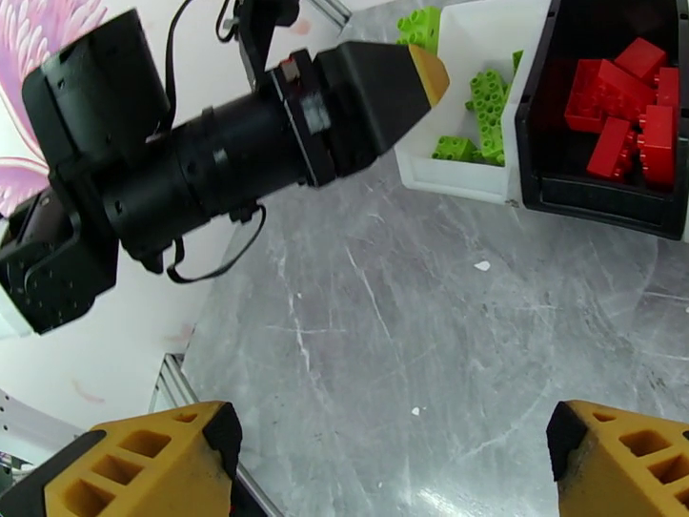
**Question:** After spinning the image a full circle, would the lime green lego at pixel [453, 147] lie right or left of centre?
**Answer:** right

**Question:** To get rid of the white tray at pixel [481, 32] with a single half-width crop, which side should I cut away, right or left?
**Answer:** right

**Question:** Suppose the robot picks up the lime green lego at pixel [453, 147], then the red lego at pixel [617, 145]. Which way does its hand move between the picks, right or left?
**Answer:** right

